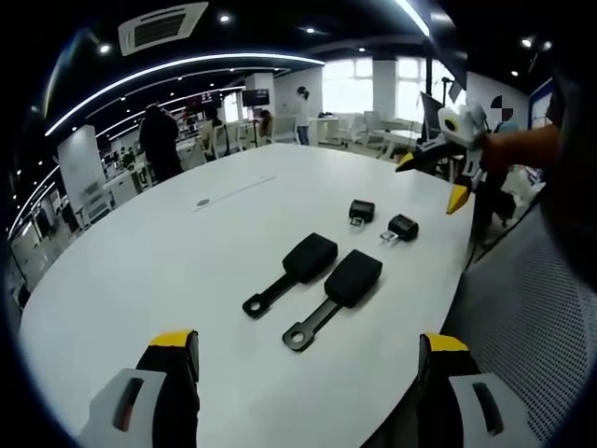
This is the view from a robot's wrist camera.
What's the depth to point [277, 91]?
[A] 32.6 ft
[B] 16.8 ft

[B] 16.8 ft

In this picture, how far from the camera is point [364, 106]?
[A] 6.6 ft
[B] 12.5 ft
[C] 23.8 ft
[D] 45.2 ft

[B] 12.5 ft

Guess how far point [376, 119] is from the lens.
[A] 12.4 ft
[B] 8.2 ft
[C] 3.5 ft
[D] 5.4 ft

[B] 8.2 ft

